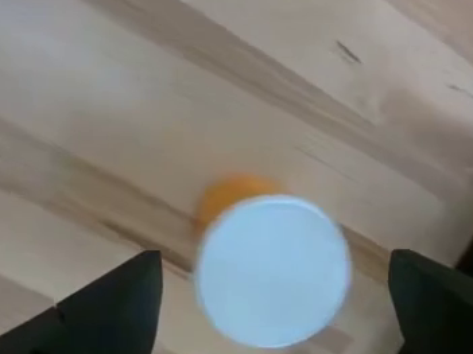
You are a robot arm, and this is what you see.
The physical width of the white cap comes out to 4.3 cm.
Looking through the camera, the white cap is about 12.2 cm away.
